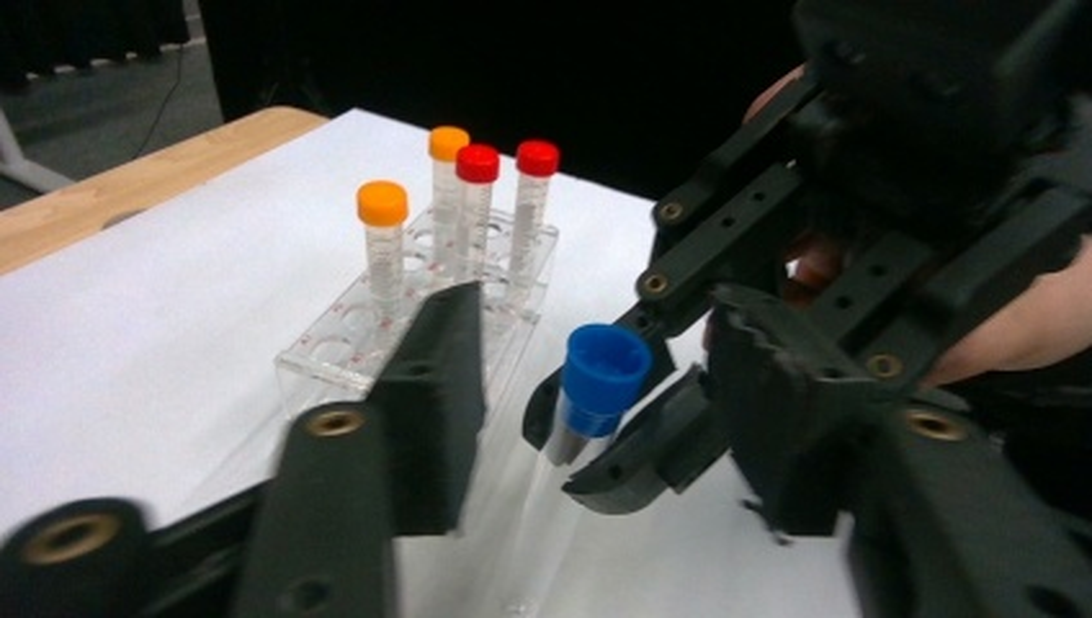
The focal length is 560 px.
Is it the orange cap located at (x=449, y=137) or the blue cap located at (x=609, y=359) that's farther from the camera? The orange cap.
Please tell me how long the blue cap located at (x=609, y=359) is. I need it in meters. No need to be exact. About 0.02 meters.
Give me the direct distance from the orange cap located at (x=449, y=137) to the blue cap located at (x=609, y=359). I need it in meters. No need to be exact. About 0.21 meters.
